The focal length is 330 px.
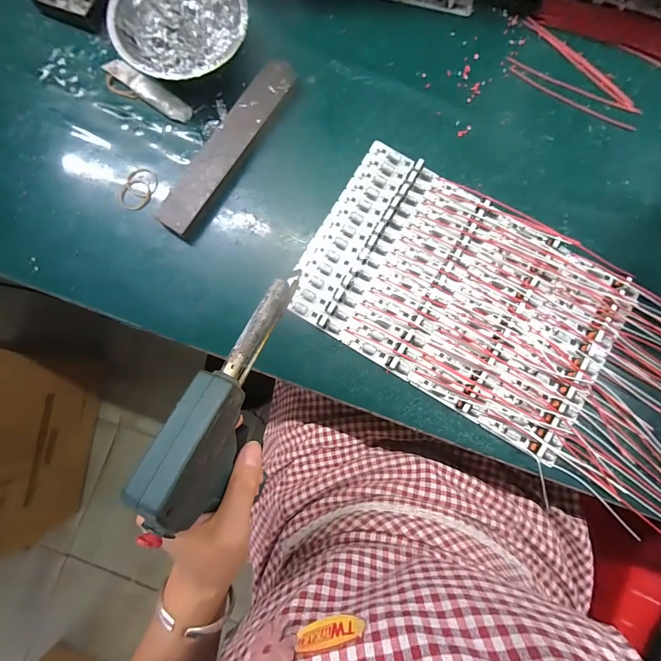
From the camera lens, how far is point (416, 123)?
33.8 centimetres

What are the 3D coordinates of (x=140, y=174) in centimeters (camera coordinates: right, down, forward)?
(-19.0, -15.6, 32.9)

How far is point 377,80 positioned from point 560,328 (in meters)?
0.310

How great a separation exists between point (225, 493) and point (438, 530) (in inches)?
8.55

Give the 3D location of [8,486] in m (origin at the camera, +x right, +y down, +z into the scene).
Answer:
(-0.720, 0.348, 0.734)

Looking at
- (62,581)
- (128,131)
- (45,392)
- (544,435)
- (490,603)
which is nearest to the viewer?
(490,603)

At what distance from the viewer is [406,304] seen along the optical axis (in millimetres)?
315

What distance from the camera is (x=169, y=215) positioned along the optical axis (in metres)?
0.313

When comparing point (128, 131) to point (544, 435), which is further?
point (128, 131)

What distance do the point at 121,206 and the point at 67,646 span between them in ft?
4.638

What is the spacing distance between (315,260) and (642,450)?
35.0 centimetres

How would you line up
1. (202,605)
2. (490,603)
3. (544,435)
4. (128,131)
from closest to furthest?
(490,603), (202,605), (544,435), (128,131)

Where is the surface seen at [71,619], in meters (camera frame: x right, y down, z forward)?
(-0.824, 0.920, 1.045)

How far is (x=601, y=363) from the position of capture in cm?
30.9

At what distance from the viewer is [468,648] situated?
0.172m

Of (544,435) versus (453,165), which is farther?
(453,165)

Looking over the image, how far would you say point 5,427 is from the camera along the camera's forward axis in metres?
0.702

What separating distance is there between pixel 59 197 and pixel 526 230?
46.0cm

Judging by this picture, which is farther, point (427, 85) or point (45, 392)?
point (45, 392)

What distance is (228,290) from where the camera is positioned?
32.3 cm

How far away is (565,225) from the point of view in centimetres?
32.8

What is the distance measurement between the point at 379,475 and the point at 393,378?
0.146 m

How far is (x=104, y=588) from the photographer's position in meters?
1.055
